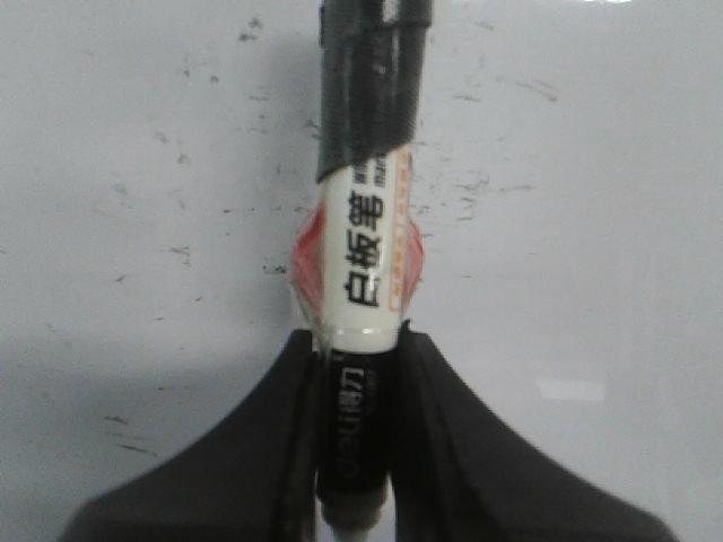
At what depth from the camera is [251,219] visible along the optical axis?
0.527ft

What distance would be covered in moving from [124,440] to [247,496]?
5.91 inches

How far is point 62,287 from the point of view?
169 millimetres

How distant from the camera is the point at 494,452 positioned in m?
0.08

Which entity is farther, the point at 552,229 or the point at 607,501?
the point at 552,229

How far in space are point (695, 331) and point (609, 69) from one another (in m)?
0.09

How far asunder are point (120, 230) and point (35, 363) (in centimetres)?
5.6

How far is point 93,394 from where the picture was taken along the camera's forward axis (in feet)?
0.60

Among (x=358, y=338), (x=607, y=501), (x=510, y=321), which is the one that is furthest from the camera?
(x=510, y=321)

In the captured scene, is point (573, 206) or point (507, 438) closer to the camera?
point (507, 438)

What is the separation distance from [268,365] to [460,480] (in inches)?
4.62

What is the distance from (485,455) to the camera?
75 mm

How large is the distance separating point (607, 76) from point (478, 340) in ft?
0.27

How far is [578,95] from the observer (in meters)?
0.15

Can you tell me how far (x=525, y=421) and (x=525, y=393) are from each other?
0.01m

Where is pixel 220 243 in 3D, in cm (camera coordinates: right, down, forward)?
(-4.2, -0.1, 16.3)

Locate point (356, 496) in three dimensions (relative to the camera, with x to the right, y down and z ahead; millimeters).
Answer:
(-1, 50, 111)

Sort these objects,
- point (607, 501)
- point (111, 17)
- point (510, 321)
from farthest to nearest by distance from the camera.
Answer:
point (510, 321)
point (111, 17)
point (607, 501)

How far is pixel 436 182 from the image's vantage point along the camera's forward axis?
15.6cm

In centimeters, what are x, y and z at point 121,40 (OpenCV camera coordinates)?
(-6.2, -5.3, 14.3)

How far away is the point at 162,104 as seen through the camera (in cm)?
14.9

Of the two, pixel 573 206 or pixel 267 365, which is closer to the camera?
pixel 573 206

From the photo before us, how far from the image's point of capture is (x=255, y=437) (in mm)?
78
